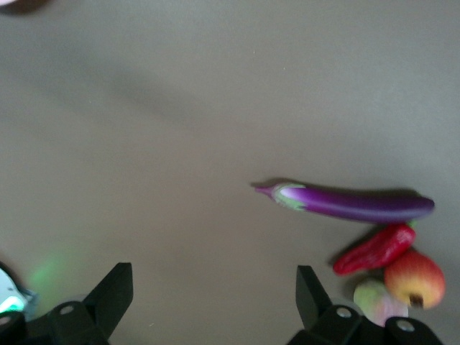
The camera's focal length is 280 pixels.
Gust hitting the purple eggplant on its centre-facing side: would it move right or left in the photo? right
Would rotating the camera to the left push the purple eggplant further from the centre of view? yes
